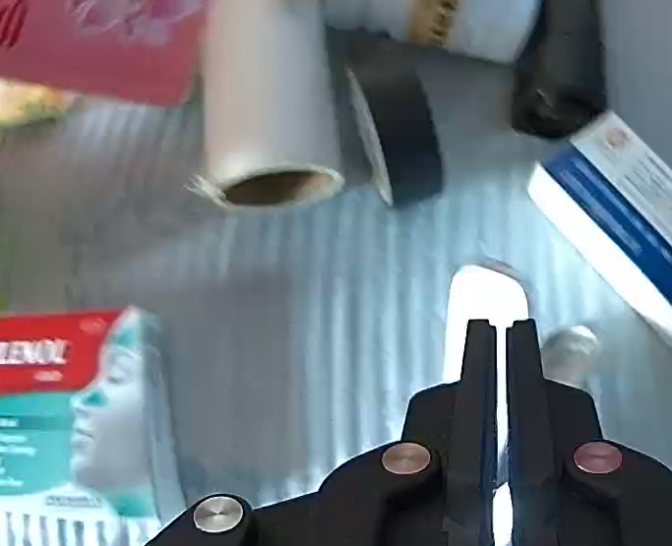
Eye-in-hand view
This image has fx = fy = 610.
the surface at [18, 121] depth (from camera) (cm) = 25
estimated 3D distance, the surface at [290, 333] to the surface at [486, 161] (cm) = 10
the surface at [290, 333] distance to camera (cm) = 21
camera depth of the surface at [606, 419] (cm) = 19
closer one (the surface at [286, 289], the surface at [113, 516]) = surface at [113, 516]
depth at the surface at [39, 514] (cm) = 19
true distance the surface at [286, 289] to the surface at [606, 419] (cm) = 12
